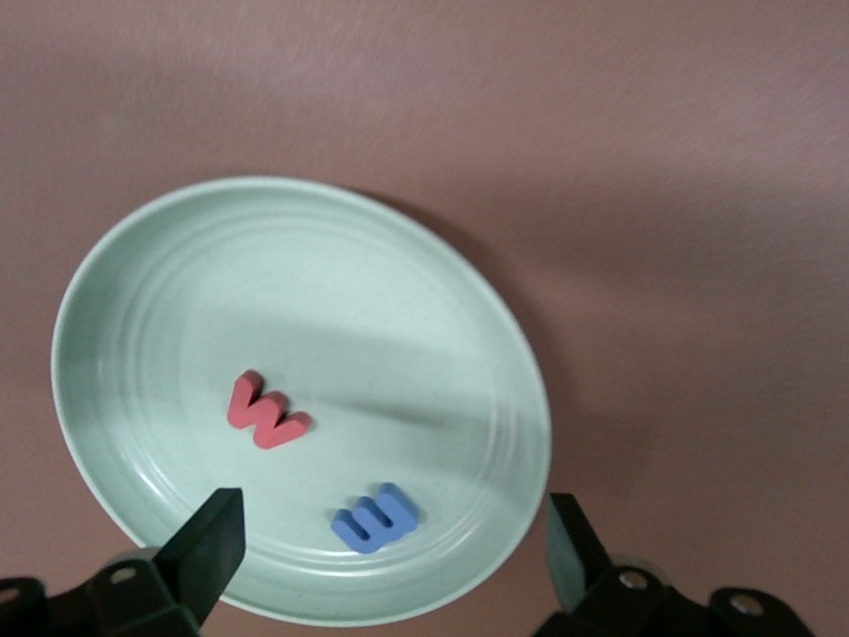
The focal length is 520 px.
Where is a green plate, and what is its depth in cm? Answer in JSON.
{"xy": [332, 292], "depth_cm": 20.1}
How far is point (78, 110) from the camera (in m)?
0.193
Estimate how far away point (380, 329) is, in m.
0.204
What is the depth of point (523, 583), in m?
0.247
